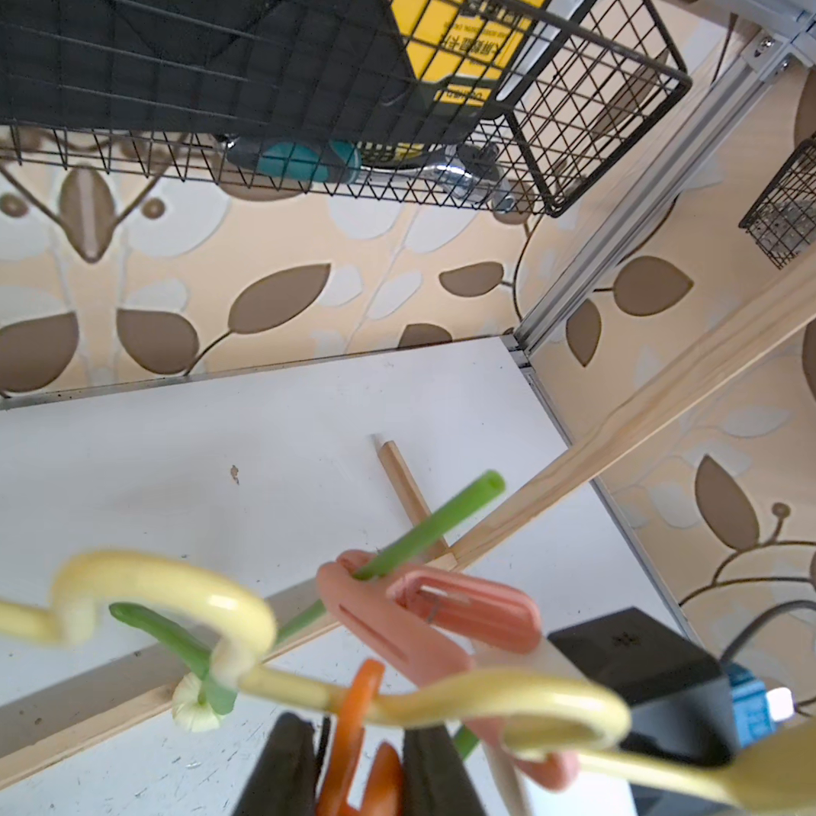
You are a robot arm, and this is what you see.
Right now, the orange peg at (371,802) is 2 cm from the gripper tips.
